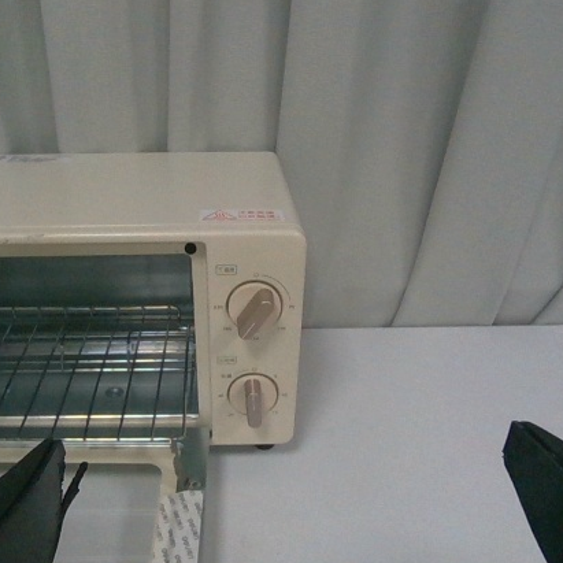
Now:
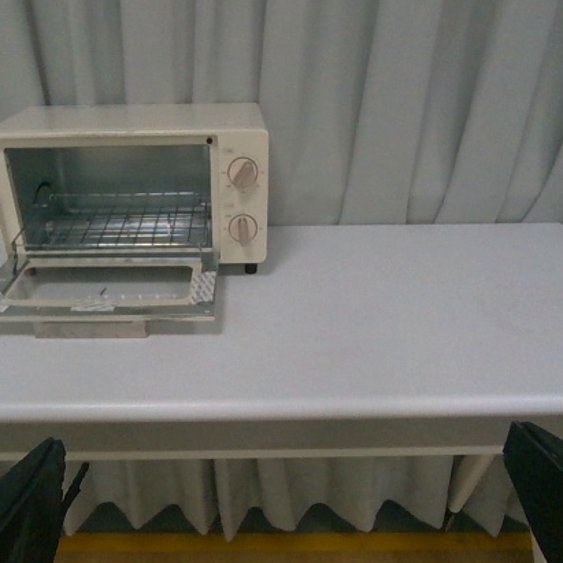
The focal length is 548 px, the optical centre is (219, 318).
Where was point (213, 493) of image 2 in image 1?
hidden
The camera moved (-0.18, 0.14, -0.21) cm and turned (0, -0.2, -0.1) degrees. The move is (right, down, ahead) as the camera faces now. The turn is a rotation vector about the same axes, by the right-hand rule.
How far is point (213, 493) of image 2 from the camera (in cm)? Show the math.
Same point in image 1: hidden, so can't triangulate
Depth by eye ≈ 114.2 cm
